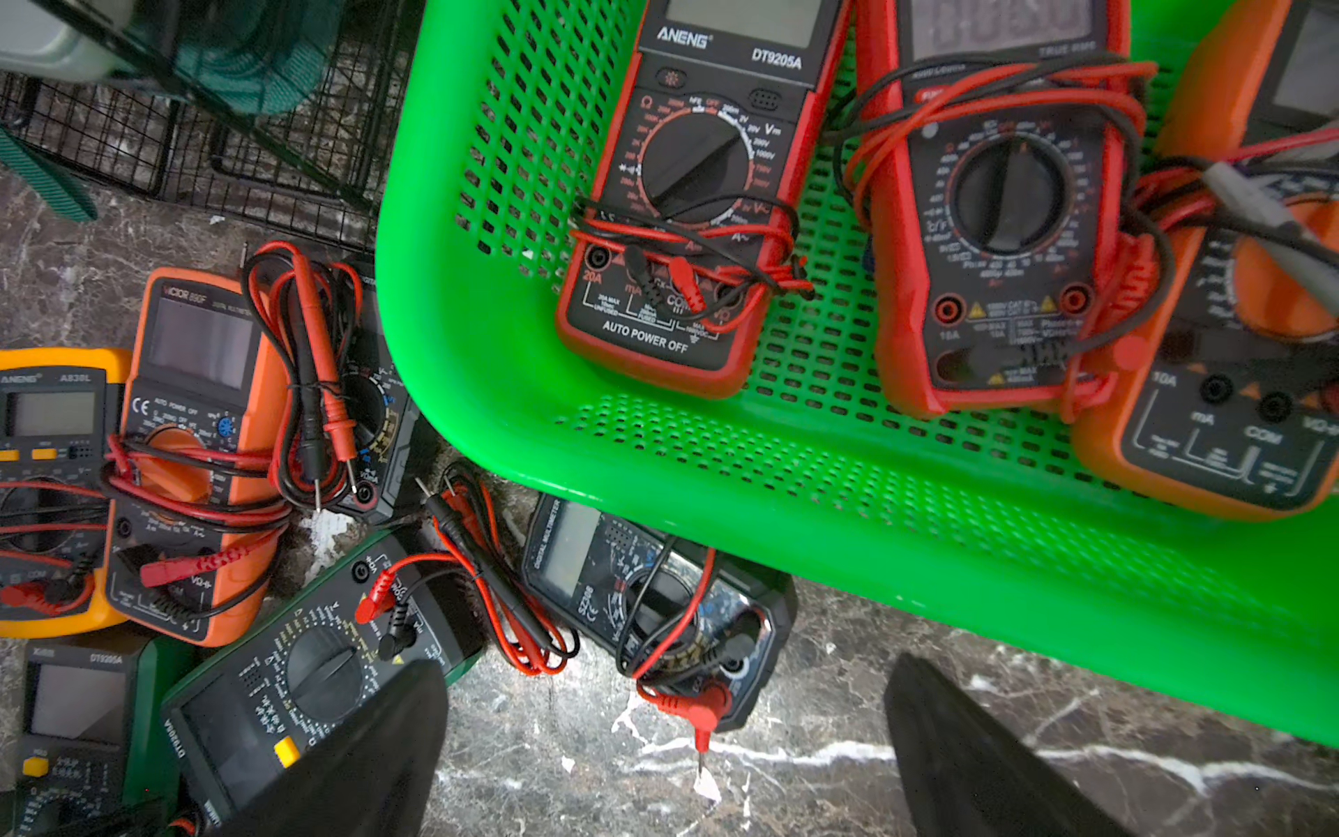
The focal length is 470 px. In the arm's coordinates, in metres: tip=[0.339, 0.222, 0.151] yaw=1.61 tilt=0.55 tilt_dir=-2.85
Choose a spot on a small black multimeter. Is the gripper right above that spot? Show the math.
Small black multimeter: pixel (653, 609)
Where the gripper would land: (700, 579)
Offset right in the picture ≈ -0.022 m
Offset up in the picture ≈ -0.016 m
Picture right, in the arm's axes = (cos(yaw), sin(yaw)) = (cos(1.61), sin(1.61)) = (-0.039, 0.999)
Picture up, in the arm's axes = (-sin(yaw), cos(yaw)) = (-0.999, -0.039)
Move = offset right * picture right + offset up * picture up = -0.022 * (-0.039, 0.999) + (-0.016) * (-0.999, -0.039) = (0.017, -0.021) m
Target = tip + move = (0.339, 0.222) + (0.017, -0.021) = (0.356, 0.201) m
Distance to move = sqrt(0.017^2 + (-0.021)^2) = 0.027 m
Lined up (within 0.02 m)? 0.027 >= 0.02, so no
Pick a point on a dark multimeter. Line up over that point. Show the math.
Dark multimeter: pixel (381, 420)
Where the gripper would land: (700, 579)
Offset right in the picture ≈ -0.156 m
Offset up in the picture ≈ 0.058 m
Picture right, in the arm's axes = (cos(yaw), sin(yaw)) = (cos(1.61), sin(1.61)) = (-0.039, 0.999)
Picture up, in the arm's axes = (-sin(yaw), cos(yaw)) = (-0.999, -0.039)
Move = offset right * picture right + offset up * picture up = -0.156 * (-0.039, 0.999) + 0.058 * (-0.999, -0.039) = (-0.052, -0.158) m
Target = tip + move = (0.339, 0.222) + (-0.052, -0.158) = (0.287, 0.064) m
Distance to move = sqrt((-0.052)^2 + (-0.158)^2) = 0.166 m
Lined up before moving (within 0.02 m)? 0.166 >= 0.02, so no
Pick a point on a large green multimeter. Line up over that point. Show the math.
Large green multimeter: pixel (311, 674)
Where the gripper would land: (700, 579)
Offset right in the picture ≈ -0.195 m
Offset up in the picture ≈ -0.058 m
Picture right, in the arm's axes = (cos(yaw), sin(yaw)) = (cos(1.61), sin(1.61)) = (-0.039, 0.999)
Picture up, in the arm's axes = (-sin(yaw), cos(yaw)) = (-0.999, -0.039)
Move = offset right * picture right + offset up * picture up = -0.195 * (-0.039, 0.999) + (-0.058) * (-0.999, -0.039) = (0.066, -0.193) m
Target = tip + move = (0.339, 0.222) + (0.066, -0.193) = (0.405, 0.029) m
Distance to move = sqrt(0.066^2 + (-0.193)^2) = 0.204 m
Lined up before moving (within 0.02 m)? 0.204 >= 0.02, so no
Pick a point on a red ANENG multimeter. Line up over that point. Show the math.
Red ANENG multimeter: pixel (696, 182)
Where the gripper would land: (700, 579)
Offset right in the picture ≈ -0.002 m
Offset up in the picture ≈ 0.148 m
Picture right, in the arm's axes = (cos(yaw), sin(yaw)) = (cos(1.61), sin(1.61)) = (-0.039, 0.999)
Picture up, in the arm's axes = (-sin(yaw), cos(yaw)) = (-0.999, -0.039)
Move = offset right * picture right + offset up * picture up = -0.002 * (-0.039, 0.999) + 0.148 * (-0.999, -0.039) = (-0.148, -0.008) m
Target = tip + move = (0.339, 0.222) + (-0.148, -0.008) = (0.191, 0.214) m
Distance to move = sqrt((-0.148)^2 + (-0.008)^2) = 0.148 m
Lined up before moving (within 0.02 m)? 0.148 >= 0.02, so no
